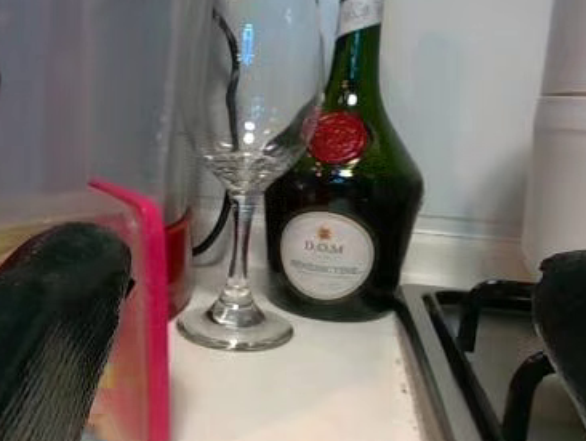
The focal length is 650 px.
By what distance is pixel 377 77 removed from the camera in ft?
1.369

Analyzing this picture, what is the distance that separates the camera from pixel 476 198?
502mm

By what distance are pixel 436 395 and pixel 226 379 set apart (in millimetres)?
99

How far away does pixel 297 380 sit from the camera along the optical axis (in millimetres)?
319

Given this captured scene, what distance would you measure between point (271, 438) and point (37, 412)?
0.206 meters

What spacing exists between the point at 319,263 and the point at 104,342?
307mm

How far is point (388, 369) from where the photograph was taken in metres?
0.343

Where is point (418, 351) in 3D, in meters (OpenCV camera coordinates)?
(0.068, 0.072, 0.355)

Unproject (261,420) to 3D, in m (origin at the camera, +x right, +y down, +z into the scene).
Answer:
(-0.014, 0.085, 0.275)

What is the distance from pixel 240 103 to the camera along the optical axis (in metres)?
0.339

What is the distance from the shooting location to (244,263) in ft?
1.221

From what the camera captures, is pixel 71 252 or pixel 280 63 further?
pixel 280 63

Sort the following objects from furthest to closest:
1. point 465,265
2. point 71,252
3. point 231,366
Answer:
point 465,265 > point 231,366 > point 71,252

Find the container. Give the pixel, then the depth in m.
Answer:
[149, 337], 0.213 m

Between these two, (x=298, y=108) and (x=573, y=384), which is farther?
(x=298, y=108)

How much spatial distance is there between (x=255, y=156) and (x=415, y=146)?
190 mm

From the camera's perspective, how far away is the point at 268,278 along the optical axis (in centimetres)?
42.0

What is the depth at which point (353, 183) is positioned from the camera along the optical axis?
0.391m
